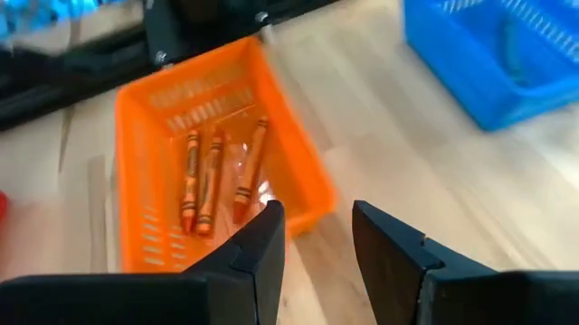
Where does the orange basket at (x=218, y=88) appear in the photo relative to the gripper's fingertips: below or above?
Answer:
Above
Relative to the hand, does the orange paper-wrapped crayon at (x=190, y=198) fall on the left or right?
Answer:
Left
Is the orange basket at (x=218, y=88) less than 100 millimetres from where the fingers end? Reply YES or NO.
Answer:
NO
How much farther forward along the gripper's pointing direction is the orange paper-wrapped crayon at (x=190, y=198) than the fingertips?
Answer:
~9.8 centimetres
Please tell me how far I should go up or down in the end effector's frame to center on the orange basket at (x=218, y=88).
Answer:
2.8 centimetres up
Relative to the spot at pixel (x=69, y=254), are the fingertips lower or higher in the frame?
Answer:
Higher
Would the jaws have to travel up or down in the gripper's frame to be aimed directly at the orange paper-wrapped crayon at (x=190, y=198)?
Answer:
Down
